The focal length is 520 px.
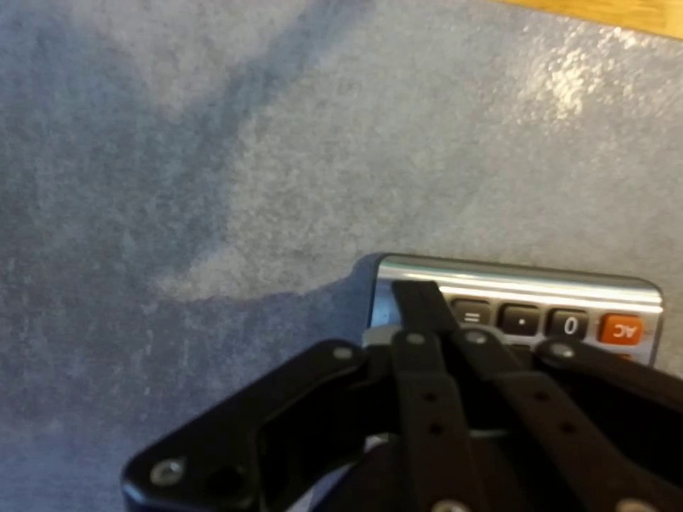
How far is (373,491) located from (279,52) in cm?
13.3

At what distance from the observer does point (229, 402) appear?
0.336ft

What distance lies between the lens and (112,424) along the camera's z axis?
0.626 feet

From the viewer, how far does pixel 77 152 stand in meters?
0.167

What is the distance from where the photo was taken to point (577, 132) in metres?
0.179

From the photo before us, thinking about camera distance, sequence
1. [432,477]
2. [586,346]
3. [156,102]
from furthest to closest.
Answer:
[156,102] > [586,346] > [432,477]

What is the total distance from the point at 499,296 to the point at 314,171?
0.246ft

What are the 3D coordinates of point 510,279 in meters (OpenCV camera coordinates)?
(0.057, 0.008, 0.180)

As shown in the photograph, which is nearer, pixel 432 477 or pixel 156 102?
pixel 432 477

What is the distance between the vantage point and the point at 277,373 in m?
0.112

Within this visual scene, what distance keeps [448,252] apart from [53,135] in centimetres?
13.7

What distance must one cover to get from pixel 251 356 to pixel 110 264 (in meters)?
0.059

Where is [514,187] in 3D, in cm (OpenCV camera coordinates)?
(5.9, -2.4, 18.2)

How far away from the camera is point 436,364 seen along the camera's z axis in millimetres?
115

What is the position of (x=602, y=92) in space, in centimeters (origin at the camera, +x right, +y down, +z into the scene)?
(8.6, -5.4, 17.6)

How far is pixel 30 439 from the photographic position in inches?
7.46

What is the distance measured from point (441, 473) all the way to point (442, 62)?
134 millimetres

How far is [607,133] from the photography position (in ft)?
0.589

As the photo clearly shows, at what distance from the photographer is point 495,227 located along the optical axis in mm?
184

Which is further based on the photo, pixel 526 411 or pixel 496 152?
pixel 496 152

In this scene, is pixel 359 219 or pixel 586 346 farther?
pixel 359 219

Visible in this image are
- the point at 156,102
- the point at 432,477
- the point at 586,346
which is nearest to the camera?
the point at 432,477

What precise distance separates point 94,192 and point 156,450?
11.0 cm
